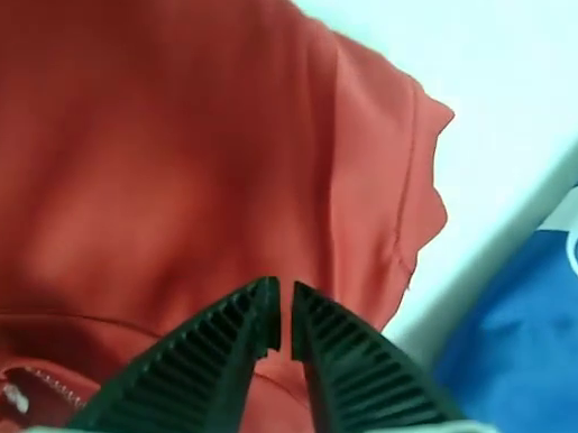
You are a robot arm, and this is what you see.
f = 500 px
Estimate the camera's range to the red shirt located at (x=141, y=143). roughly 16.8 centimeters
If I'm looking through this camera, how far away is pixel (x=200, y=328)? roughly 11.0 centimeters
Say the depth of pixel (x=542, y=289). roughly 17.5 centimeters
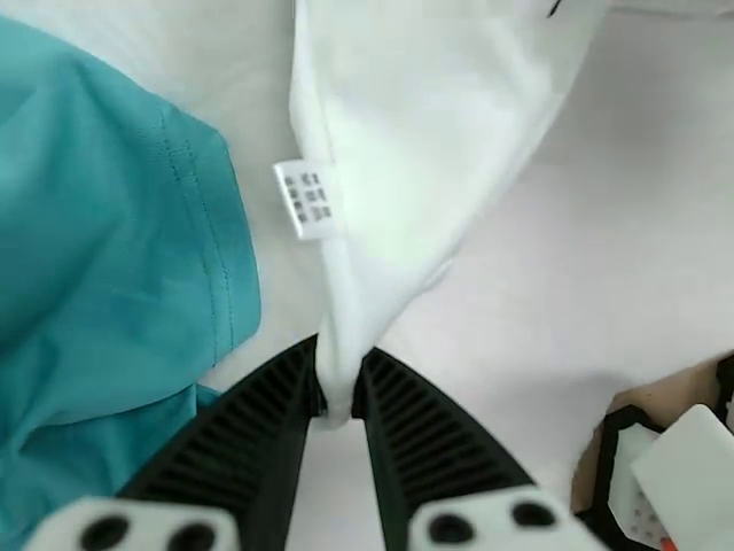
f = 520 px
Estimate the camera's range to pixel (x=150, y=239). roughly 19.9 centimeters
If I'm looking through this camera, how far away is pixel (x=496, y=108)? roughly 15.6 centimeters
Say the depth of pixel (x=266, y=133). roughly 19.2 centimeters
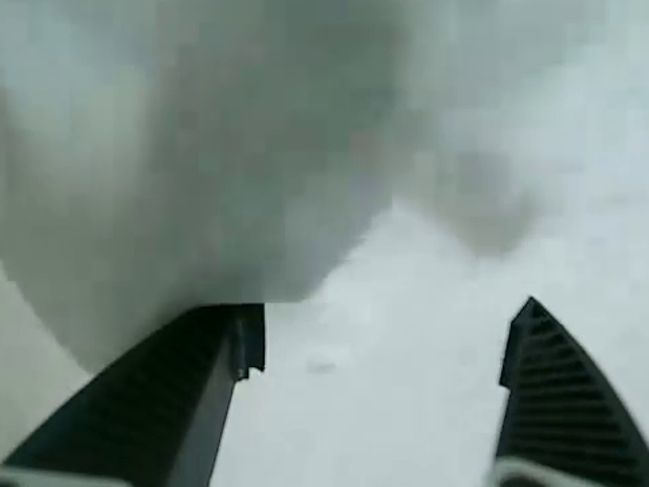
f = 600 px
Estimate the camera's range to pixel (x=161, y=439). roughly 8.9 centimeters
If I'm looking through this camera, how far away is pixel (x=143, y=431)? roughly 8.9 centimeters
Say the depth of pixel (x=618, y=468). roughly 8.5 centimeters
